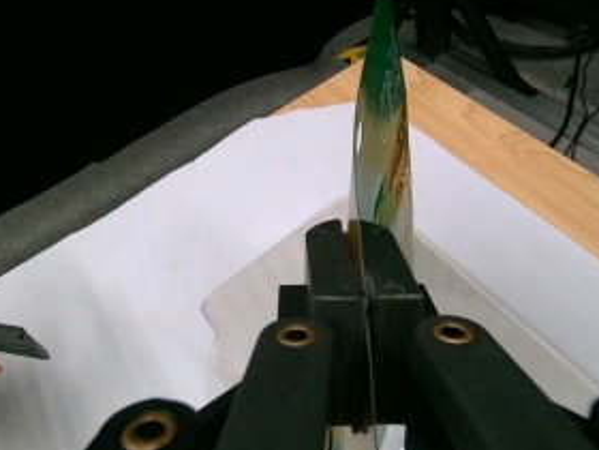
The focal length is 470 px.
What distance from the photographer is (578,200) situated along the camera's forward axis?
376mm

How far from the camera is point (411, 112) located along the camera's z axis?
471mm

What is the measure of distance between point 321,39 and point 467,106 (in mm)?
1123

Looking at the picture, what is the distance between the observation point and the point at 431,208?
0.382 meters

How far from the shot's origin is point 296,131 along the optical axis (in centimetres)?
46.8

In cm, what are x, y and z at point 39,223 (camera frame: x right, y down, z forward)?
(-74.0, -0.3, 132.7)

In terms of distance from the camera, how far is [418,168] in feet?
1.343

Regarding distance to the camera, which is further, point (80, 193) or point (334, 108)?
point (80, 193)

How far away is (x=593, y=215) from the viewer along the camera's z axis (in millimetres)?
366

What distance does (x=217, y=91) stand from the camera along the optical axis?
1423 millimetres

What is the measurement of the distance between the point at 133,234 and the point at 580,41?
149.3cm

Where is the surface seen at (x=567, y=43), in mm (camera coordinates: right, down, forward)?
(819, -552, 1398)

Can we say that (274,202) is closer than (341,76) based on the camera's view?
Yes

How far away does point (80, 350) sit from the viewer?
37.3 centimetres

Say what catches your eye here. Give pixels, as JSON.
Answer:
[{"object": "thin packet", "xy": [381, 148]}]

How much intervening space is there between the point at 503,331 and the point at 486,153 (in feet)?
0.781

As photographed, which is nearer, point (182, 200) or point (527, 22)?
point (182, 200)

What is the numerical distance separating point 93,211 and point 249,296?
1175mm
